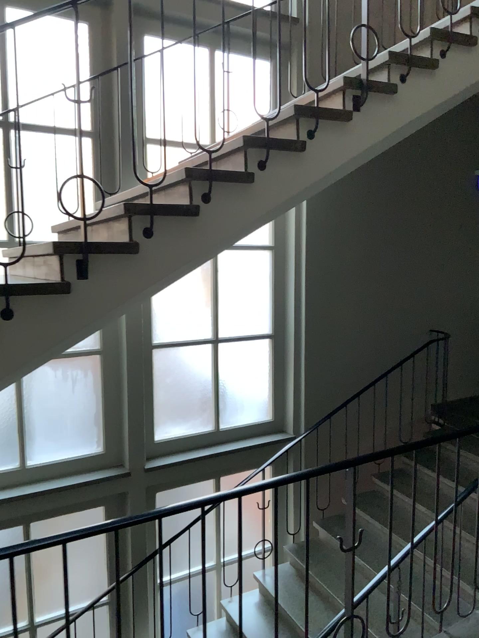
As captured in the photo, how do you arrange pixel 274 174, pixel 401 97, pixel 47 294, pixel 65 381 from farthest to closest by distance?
pixel 65 381 > pixel 401 97 > pixel 274 174 > pixel 47 294

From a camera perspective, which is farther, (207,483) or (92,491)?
(207,483)

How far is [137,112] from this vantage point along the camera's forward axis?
4.10 meters

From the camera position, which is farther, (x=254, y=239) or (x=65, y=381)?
(x=254, y=239)

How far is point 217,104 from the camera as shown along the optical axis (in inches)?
183

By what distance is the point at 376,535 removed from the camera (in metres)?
4.19

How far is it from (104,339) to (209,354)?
3.29 ft

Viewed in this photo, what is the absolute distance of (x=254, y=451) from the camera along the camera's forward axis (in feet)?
16.1

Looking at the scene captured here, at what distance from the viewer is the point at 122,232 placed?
7.51 feet

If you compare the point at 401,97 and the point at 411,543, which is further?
the point at 401,97

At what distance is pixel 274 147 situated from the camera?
2611mm

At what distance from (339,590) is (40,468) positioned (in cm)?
248

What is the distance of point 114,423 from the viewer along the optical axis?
4316 mm

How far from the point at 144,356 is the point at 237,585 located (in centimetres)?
259

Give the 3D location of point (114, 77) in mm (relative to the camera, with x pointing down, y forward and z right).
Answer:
(-1778, 4020, -936)

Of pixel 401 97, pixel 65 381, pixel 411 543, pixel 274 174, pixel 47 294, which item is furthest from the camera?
pixel 65 381

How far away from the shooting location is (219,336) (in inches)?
191

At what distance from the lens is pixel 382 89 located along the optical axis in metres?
2.90

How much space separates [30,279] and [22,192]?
1822 millimetres

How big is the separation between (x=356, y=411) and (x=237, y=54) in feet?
11.1

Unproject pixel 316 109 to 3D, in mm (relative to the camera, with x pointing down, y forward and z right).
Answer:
(-1059, 2779, 410)

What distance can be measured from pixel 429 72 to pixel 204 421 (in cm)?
331

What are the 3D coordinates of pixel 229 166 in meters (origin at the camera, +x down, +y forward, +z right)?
(-0.68, 2.49, -0.04)
